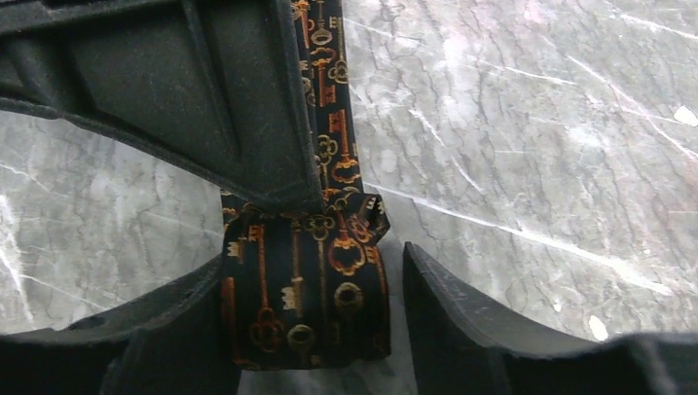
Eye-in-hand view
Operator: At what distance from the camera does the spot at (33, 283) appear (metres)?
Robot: about 0.150 m
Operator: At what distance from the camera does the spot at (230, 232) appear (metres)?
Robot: about 0.124 m
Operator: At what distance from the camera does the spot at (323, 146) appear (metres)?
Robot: about 0.150 m
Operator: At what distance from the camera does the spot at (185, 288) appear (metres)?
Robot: about 0.096 m
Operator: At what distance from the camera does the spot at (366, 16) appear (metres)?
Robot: about 0.199 m
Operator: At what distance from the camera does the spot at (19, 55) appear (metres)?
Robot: about 0.093 m
